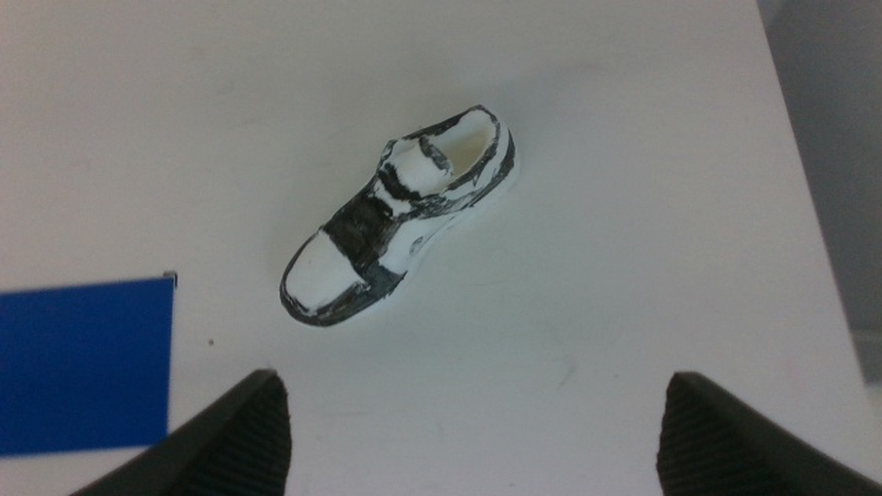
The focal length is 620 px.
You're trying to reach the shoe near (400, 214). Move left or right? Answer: left
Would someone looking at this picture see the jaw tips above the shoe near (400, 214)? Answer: no
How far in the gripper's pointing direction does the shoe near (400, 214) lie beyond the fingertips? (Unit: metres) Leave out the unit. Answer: 0.211
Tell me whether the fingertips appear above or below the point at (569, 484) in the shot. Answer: above
